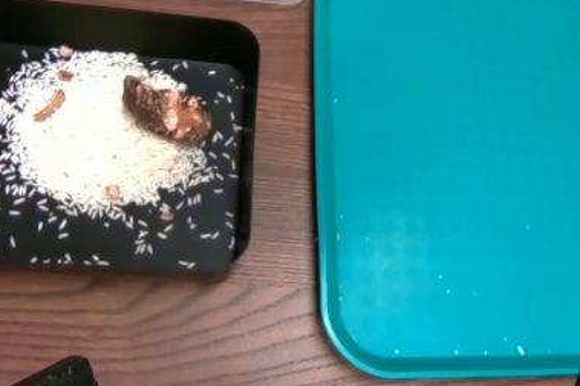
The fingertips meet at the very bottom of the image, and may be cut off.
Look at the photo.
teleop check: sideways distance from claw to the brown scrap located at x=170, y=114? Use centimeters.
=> 11.7 centimetres to the left, more or less.
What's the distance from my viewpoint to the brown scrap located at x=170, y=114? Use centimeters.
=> Approximately 35.0 centimetres.
